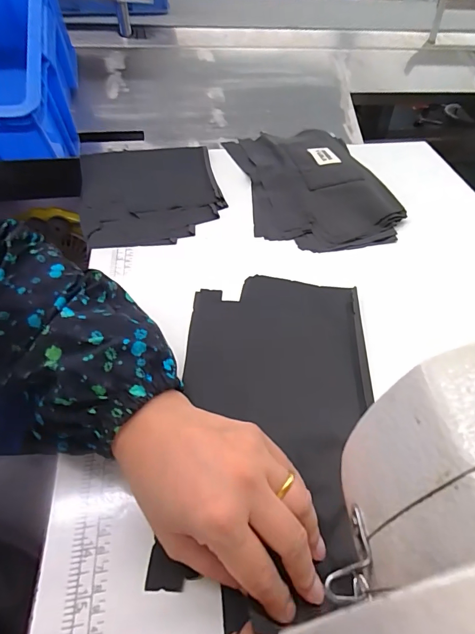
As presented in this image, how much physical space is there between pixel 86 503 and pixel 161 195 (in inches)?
14.66

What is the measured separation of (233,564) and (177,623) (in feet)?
0.212

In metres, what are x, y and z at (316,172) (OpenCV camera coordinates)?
(0.112, -0.204, 0.522)

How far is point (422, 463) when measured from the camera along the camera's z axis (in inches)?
3.84

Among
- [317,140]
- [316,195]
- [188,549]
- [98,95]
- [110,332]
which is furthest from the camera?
[98,95]

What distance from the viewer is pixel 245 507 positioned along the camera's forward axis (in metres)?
0.216

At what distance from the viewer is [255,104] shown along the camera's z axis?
0.769 meters

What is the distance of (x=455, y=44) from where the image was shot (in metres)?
0.877

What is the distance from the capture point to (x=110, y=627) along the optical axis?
0.244m

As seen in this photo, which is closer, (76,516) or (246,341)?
(76,516)

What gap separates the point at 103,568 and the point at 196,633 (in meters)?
0.069

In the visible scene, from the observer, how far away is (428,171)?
0.618 metres

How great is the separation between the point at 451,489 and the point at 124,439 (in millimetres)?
207

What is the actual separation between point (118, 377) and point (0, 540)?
10.04 inches

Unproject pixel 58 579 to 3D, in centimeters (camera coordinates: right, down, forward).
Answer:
(-11.0, 16.1, 25.9)

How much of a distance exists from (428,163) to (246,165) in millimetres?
320

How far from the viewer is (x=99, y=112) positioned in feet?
2.430

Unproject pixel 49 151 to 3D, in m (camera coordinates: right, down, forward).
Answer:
(-0.279, -0.249, 0.582)

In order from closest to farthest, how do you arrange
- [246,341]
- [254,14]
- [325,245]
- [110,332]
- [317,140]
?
[110,332] → [246,341] → [325,245] → [317,140] → [254,14]

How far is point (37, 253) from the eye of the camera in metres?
0.334

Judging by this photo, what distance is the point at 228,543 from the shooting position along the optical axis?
0.212 metres

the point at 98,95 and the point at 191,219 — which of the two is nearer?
the point at 191,219

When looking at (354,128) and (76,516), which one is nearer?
(76,516)
